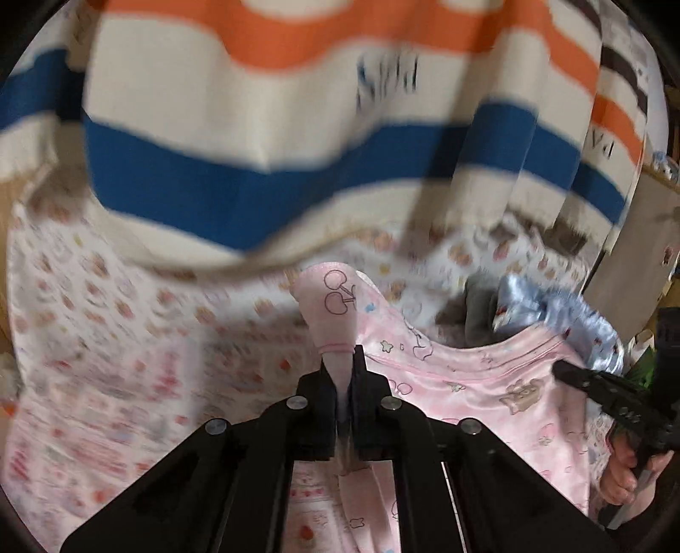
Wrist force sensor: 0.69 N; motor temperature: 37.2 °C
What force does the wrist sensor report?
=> The wrist force sensor reports 0.69 N.
camera to the point at <467, 383> distance pls
=> 15.3cm.
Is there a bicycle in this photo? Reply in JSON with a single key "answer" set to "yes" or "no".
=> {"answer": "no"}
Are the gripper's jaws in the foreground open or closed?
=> The gripper looks closed, or nearly so, on the pink fabric.
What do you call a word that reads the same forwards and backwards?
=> It is called a palindrome.
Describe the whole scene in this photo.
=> A black two-fingered gripper is in front of several hanging or draped fabrics, including a pale pink one printed with cherries and stars. Above it hangs a cream cloth with broad orange and blue stripes, and a patterned white and pink fabric is behind. At the right, a person's hand holds another black device.
